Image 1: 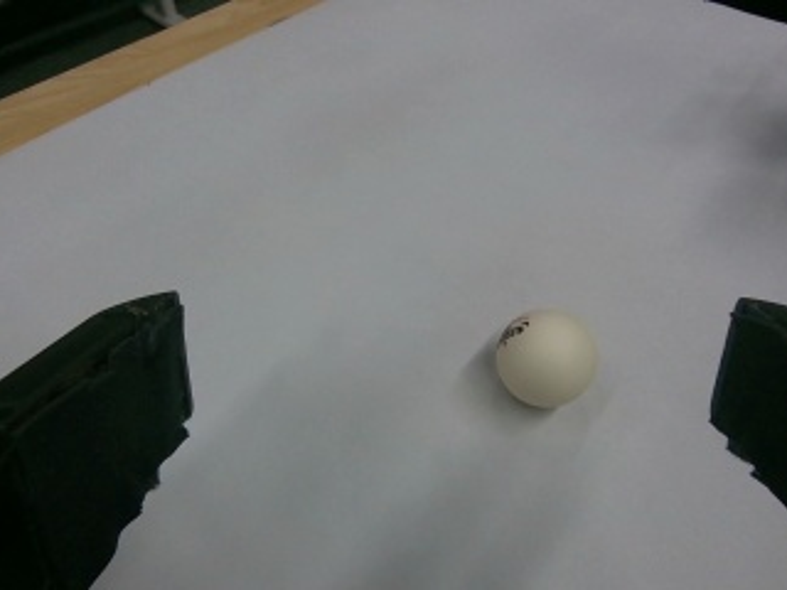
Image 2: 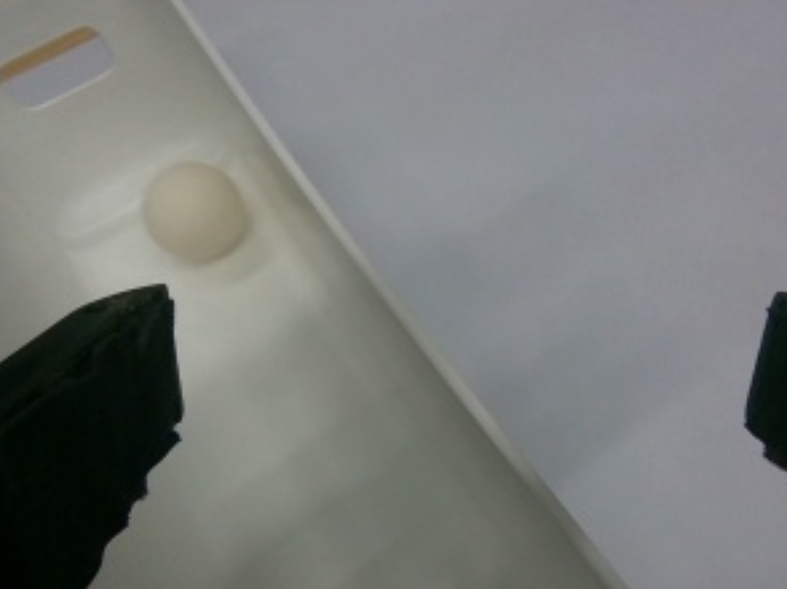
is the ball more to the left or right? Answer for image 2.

left

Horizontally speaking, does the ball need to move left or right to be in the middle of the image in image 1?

left

